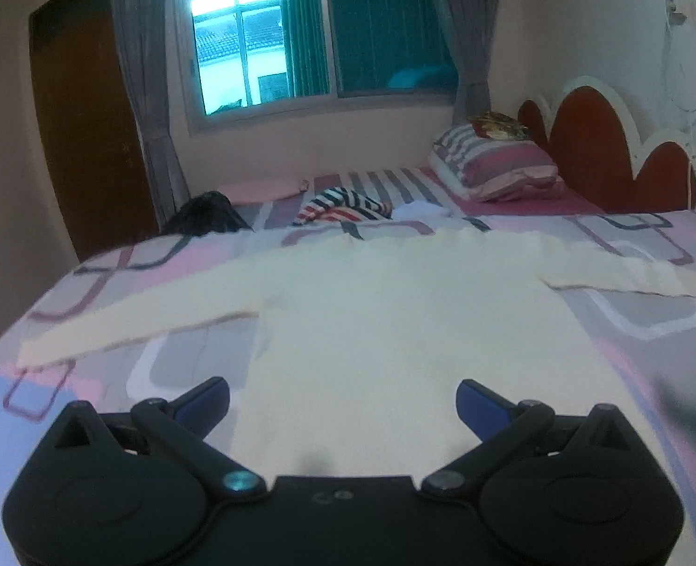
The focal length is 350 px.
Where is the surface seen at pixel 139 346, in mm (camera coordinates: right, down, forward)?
(-245, 72, 349)

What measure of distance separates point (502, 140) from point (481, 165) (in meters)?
0.180

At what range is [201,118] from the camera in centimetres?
173.0

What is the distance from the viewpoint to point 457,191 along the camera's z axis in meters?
1.493

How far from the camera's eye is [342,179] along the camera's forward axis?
1.826 metres

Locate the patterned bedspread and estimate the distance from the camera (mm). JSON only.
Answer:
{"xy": [633, 318], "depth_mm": 324}

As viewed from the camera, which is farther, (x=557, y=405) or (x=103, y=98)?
(x=103, y=98)

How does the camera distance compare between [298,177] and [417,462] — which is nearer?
[417,462]

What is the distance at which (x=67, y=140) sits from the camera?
1518 mm

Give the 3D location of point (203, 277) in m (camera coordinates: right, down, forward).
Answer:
(-0.211, -0.010, 0.477)

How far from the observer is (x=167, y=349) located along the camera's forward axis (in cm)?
34.5

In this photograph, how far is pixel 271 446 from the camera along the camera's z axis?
0.789 feet

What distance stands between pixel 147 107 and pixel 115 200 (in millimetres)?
642

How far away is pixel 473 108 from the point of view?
69.35 inches

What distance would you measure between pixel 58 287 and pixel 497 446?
0.704 metres

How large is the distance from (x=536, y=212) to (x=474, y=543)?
147.5 centimetres

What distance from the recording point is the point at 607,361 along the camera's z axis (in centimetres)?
27.7

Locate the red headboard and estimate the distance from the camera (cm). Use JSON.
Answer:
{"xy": [601, 154], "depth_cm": 115.8}

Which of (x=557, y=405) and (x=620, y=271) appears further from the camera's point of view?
(x=620, y=271)
